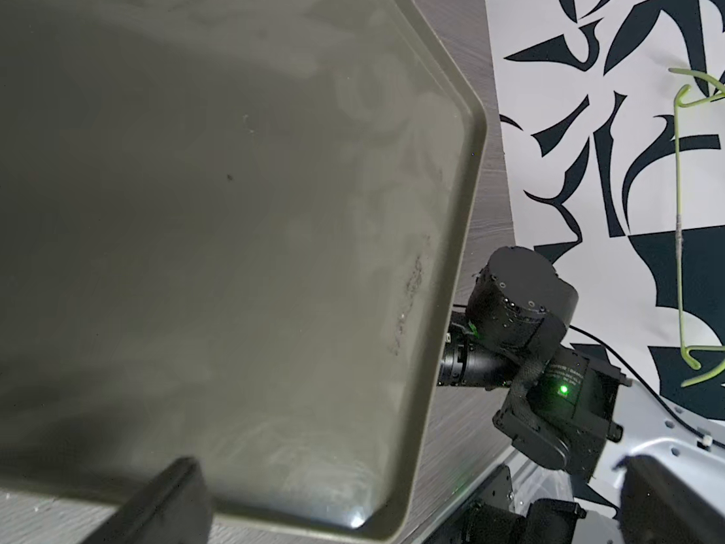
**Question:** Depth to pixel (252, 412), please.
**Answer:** It's about 13.6 cm away.

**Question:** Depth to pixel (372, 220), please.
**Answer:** It's about 17.1 cm away.

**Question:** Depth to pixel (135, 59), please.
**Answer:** It's about 11.7 cm away.

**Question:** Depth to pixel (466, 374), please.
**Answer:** It's about 33.4 cm away.

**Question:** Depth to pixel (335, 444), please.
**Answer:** It's about 15.6 cm away.

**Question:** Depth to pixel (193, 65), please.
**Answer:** It's about 12.7 cm away.

